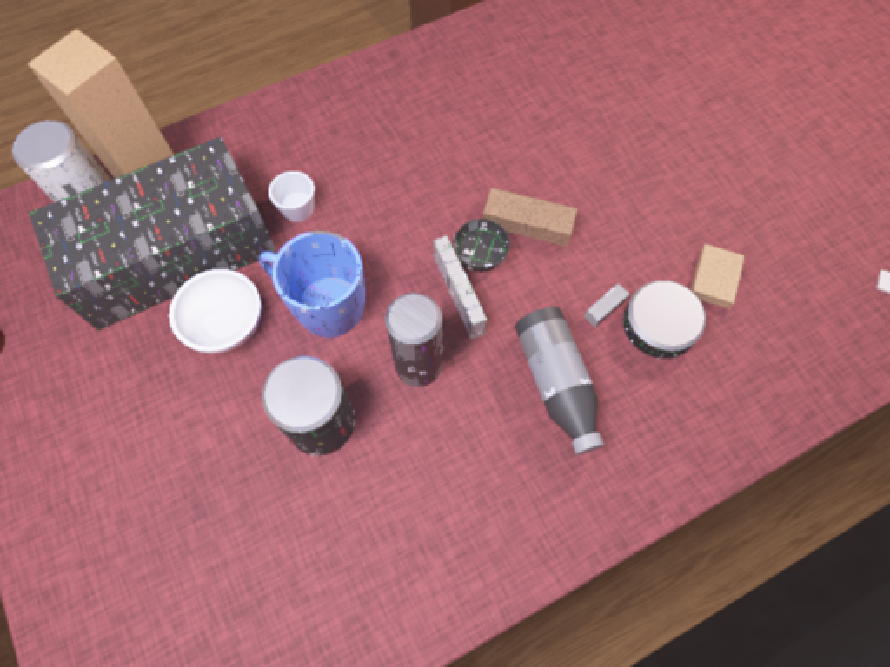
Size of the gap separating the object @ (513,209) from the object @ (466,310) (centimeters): 5.9
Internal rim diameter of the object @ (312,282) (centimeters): 8.4
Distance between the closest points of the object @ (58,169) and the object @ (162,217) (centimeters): 1.9
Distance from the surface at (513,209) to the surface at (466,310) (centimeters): 15.2
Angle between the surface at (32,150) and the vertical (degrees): 90
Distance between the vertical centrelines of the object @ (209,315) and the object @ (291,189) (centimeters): 17.0
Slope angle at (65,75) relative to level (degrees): 0
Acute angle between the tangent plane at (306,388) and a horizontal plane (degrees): 0
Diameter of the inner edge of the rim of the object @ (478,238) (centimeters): 6.4
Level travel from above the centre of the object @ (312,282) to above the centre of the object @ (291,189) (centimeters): 14.5
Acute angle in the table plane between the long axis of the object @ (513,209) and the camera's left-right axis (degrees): 16
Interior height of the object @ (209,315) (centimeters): 3.2
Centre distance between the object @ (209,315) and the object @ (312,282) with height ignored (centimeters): 12.3
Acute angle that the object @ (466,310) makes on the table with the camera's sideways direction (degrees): 68
